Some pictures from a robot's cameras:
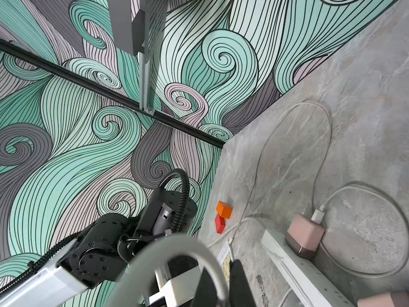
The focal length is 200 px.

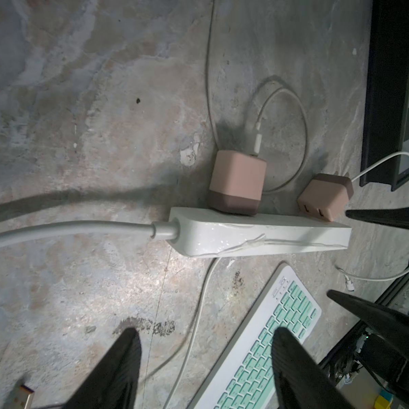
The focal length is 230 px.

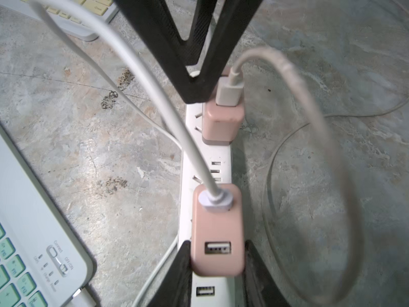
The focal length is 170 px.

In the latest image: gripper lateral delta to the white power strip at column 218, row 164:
right: 0.3 centimetres
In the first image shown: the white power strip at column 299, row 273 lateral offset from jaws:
right: 9.2 centimetres
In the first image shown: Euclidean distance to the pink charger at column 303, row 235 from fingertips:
21.0 centimetres
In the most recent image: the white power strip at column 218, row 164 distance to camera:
13.0 centimetres
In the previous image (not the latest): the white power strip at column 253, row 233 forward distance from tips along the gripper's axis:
9.3 centimetres
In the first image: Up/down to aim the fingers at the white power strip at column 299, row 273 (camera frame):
down
